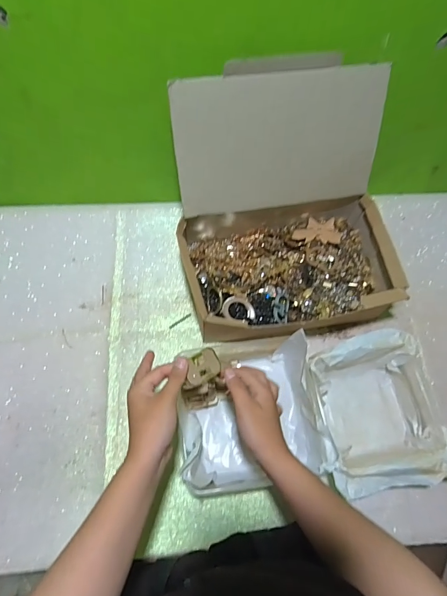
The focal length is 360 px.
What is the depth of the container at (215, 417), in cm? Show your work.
Edges: (211, 347), (236, 493)
Actual size ≈ 21.7 cm
Apparent size = sqrt((236 - 211)^2 + (493 - 347)^2) = 148 px
Distance from the camera = focal length * actual size / apparent size = 360 * 21.7 / 148 = 52.8 cm
